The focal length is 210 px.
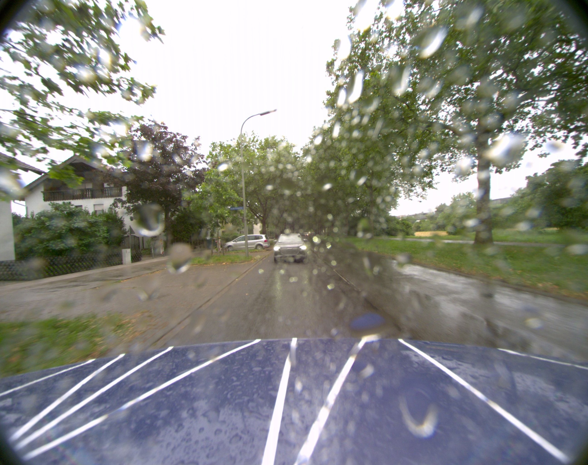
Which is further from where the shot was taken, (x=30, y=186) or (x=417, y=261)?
(x=30, y=186)

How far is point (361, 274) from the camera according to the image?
27.2 feet

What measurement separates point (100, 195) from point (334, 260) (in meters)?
27.2

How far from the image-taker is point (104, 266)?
12077 mm

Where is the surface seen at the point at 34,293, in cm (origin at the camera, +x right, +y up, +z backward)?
(-884, -197, -700)

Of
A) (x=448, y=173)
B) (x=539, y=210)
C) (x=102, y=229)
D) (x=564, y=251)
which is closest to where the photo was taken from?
(x=564, y=251)

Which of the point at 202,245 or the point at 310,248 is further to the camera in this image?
the point at 202,245

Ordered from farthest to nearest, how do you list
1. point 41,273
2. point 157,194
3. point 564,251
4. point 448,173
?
point 157,194, point 448,173, point 41,273, point 564,251

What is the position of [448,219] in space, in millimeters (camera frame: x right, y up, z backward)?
(52146, 5105, -70168)

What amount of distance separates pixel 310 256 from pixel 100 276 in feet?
37.4

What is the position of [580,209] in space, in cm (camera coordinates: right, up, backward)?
(2482, 217, -1794)

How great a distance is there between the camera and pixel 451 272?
7.50 meters

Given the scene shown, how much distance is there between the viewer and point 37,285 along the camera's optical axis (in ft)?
27.3

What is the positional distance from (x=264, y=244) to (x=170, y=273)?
10.9 metres

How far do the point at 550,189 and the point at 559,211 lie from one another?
3505mm

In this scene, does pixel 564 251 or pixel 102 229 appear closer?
pixel 564 251

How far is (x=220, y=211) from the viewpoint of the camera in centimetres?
1216

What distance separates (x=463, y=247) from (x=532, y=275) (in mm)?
7976

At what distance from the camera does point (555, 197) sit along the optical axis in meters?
20.4

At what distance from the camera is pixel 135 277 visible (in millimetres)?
9241

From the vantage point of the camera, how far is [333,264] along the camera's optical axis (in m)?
11.0

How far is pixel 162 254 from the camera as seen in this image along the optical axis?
18.5 metres

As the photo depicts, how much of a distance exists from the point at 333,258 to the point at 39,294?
12881 millimetres
